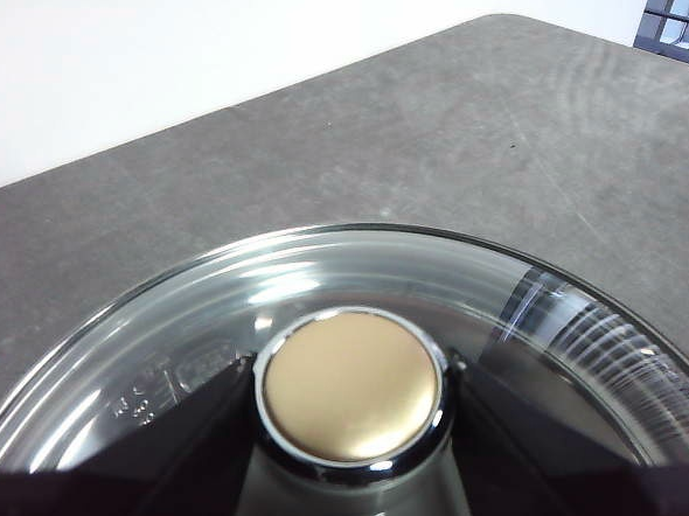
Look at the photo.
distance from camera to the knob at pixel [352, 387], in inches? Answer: 4in
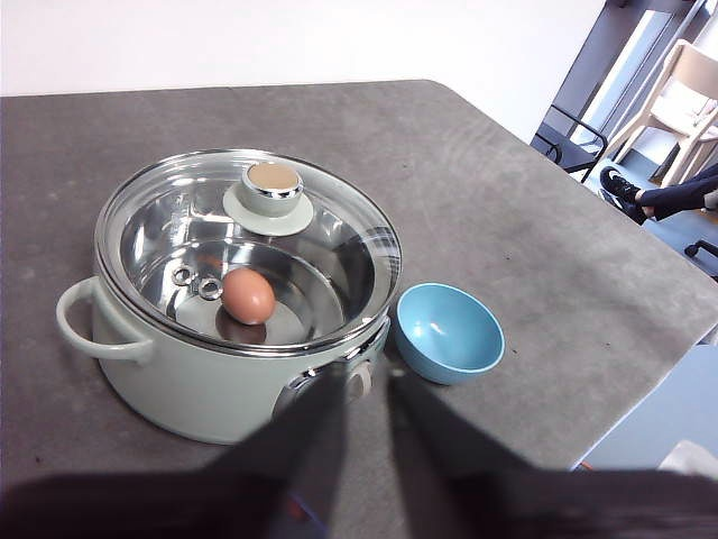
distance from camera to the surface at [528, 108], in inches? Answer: 65in
